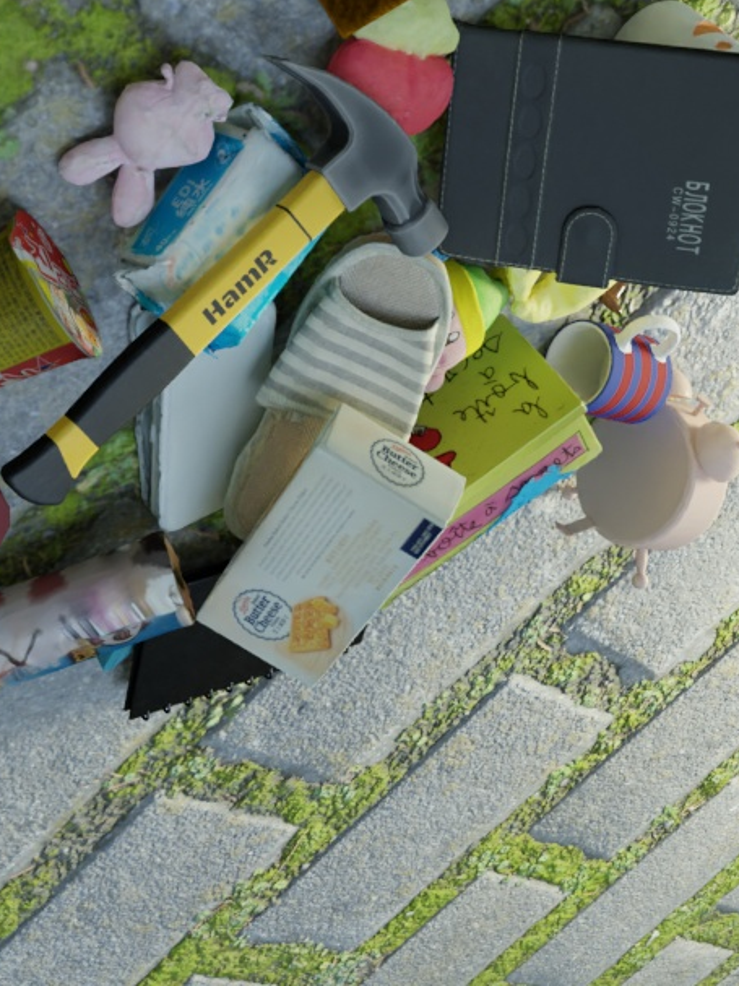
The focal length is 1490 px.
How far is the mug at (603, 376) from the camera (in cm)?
120.3
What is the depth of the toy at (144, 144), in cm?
89.9
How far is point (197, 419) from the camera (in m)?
1.03
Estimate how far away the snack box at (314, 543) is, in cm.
105.0
